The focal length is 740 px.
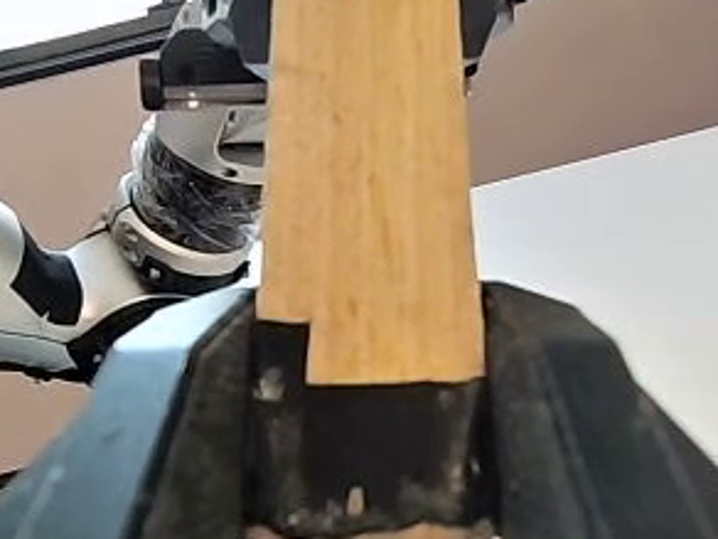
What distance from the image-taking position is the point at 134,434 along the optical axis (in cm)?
6.9

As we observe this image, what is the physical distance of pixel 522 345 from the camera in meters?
0.078

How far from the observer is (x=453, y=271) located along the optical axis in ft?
0.299

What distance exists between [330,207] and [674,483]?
0.052m

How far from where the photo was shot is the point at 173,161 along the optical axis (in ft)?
1.158

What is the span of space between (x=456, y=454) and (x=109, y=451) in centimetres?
3.7

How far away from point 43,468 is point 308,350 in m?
0.032

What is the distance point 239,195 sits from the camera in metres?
0.359

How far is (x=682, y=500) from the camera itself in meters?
0.061

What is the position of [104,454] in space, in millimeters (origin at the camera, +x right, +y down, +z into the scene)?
(-22, 16, 67)

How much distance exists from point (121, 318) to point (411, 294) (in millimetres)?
323

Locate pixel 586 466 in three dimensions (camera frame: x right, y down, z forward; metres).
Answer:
(0.020, 0.017, 0.064)

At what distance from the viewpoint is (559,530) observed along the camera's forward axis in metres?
0.065

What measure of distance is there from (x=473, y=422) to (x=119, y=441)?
38 millimetres

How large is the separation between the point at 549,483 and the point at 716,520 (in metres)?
0.014

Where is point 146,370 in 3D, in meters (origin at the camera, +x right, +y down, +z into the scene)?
(-0.021, 0.010, 0.075)

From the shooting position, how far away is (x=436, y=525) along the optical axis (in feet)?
0.272

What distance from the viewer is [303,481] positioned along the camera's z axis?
0.085m
